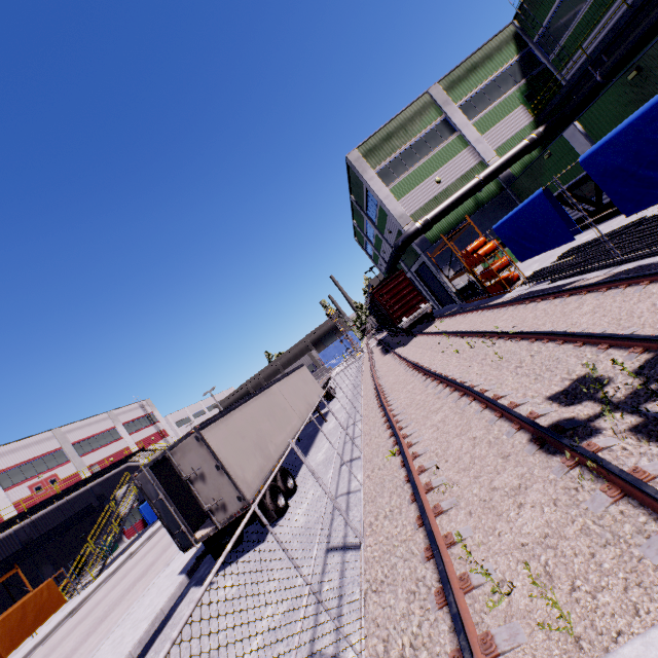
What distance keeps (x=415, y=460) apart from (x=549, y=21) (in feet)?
107

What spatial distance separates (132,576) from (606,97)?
33.6m

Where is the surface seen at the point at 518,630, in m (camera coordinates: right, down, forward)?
(1.63, 2.59, 2.82)

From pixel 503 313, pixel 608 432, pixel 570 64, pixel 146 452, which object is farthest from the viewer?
pixel 146 452

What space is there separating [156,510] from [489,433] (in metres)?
9.80

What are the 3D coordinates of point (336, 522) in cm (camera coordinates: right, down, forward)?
(17, 419, 711)

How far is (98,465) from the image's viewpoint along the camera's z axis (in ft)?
128

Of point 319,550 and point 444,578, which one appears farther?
point 319,550

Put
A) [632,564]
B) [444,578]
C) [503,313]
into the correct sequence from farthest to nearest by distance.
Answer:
[503,313] > [444,578] > [632,564]

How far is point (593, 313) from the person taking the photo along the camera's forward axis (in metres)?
7.46

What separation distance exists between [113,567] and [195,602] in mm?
29801

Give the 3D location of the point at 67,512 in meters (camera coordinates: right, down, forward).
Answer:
(-26.39, 18.51, 33.19)

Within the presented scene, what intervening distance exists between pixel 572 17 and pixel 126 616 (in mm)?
39546

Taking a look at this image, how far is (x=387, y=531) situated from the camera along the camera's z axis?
5375 mm

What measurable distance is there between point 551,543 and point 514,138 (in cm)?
3037

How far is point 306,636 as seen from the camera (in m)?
4.70

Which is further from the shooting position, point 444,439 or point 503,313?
point 503,313

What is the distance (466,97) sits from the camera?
84.8 ft

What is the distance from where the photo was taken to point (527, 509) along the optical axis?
12.7 ft

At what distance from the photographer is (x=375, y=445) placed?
31.0ft

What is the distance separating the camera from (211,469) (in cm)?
974

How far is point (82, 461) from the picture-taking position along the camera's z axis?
37938 millimetres

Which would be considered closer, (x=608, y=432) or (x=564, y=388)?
(x=608, y=432)
